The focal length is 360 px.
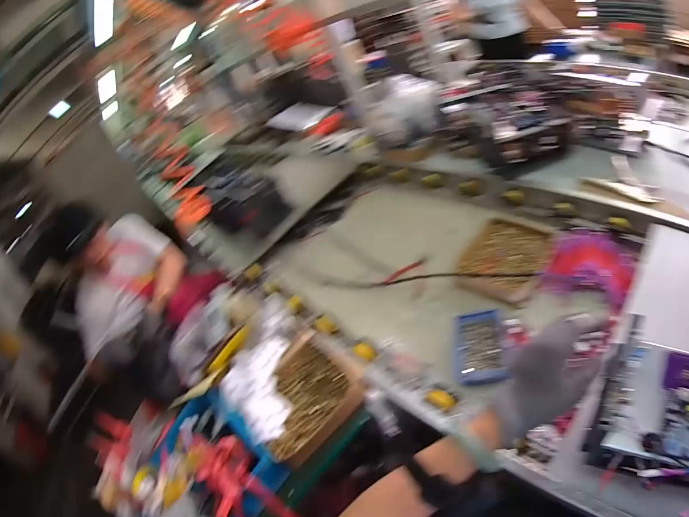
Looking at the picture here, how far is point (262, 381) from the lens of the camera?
0.67 meters

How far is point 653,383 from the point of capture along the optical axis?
0.903 feet

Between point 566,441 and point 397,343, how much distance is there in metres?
0.42

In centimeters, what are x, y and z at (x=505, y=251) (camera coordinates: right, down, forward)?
(37.4, -1.9, 78.2)

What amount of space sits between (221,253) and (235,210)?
24.6cm

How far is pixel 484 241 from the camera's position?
32.73 inches

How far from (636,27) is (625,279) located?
2289mm

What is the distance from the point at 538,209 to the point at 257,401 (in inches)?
31.10

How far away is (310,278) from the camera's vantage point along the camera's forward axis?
1072 mm

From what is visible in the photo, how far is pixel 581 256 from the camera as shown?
64.6 centimetres

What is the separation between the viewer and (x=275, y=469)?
1.791ft

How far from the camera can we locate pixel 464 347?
65.2 centimetres

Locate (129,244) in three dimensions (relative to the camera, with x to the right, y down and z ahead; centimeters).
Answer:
(-74.6, -5.7, 107.1)

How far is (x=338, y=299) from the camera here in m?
0.96

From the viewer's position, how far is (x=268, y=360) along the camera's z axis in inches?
27.60

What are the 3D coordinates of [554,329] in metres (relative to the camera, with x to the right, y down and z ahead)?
(0.201, 0.069, 0.300)

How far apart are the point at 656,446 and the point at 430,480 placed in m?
0.26

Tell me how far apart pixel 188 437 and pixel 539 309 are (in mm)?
800
